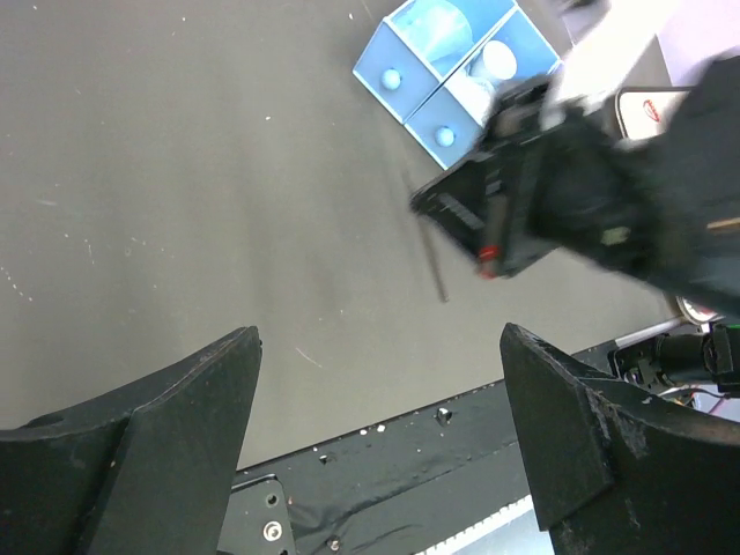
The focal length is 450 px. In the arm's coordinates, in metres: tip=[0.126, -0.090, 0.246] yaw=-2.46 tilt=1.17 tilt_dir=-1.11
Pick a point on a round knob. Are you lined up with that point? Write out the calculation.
Round knob: pixel (391, 78)
Going straight down, the gripper lands at: (245, 368)
Offset right in the picture ≈ 0.105 m
Offset up in the picture ≈ 0.265 m
Picture right, in the arm's axes = (cos(yaw), sin(yaw)) = (cos(-2.46), sin(-2.46)) = (-0.777, -0.630)
Picture up, in the arm's axes = (-sin(yaw), cos(yaw)) = (0.630, -0.777)
Move = offset right × picture right + offset up × picture up = 0.105 × (-0.777, -0.630) + 0.265 × (0.630, -0.777) = (0.085, -0.272) m
Target = tip + move = (0.126, -0.090) + (0.085, -0.272) = (0.211, -0.362) m
Length of the move = √(0.085² + (-0.272)²) = 0.285 m
Lined up (within 0.02 m)? 0.285 ≥ 0.02, so no
